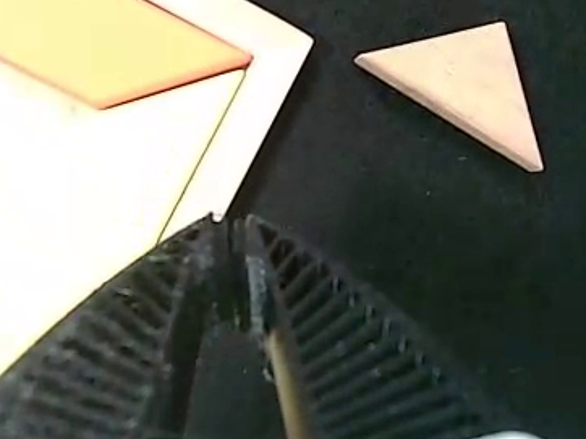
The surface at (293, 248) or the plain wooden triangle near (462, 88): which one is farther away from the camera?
the plain wooden triangle near (462, 88)
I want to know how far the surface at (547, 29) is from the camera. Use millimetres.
173 millimetres
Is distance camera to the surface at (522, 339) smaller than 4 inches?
nope
